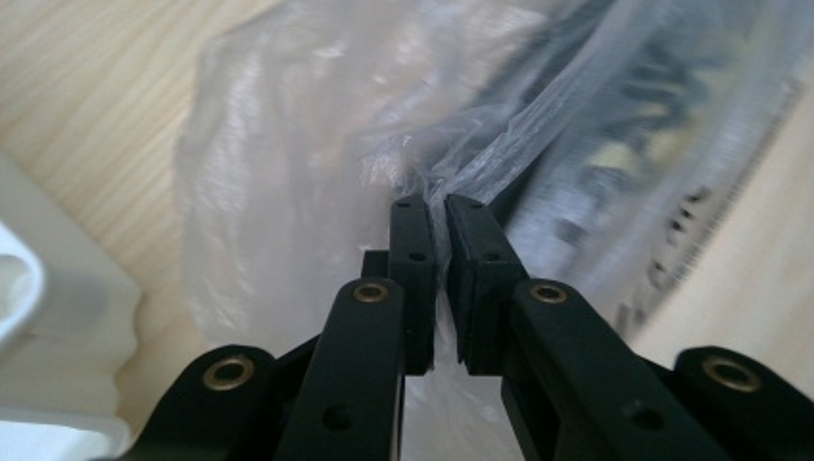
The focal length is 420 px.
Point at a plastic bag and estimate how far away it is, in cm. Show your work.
Position in the image: (371, 100)
Edges: (179, 177), (736, 177)
Size in pixels = 736 - 179 = 557 px
Real size ≈ 25.5 cm
Distance = focal length · real size / size in pixels = 420 · 25.5 / 557 = 19.2 cm
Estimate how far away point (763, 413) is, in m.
0.05
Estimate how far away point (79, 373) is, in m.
0.13
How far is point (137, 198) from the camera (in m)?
0.18
